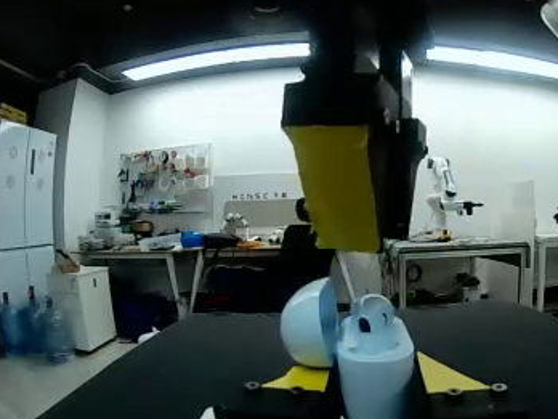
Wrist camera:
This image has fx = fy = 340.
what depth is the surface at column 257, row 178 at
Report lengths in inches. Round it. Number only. 126
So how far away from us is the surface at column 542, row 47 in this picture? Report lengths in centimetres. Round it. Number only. 241
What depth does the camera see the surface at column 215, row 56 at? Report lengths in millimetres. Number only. 2913
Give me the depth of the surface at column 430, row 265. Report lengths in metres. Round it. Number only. 2.86
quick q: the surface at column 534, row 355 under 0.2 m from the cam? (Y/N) N
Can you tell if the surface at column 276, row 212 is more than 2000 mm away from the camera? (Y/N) Y
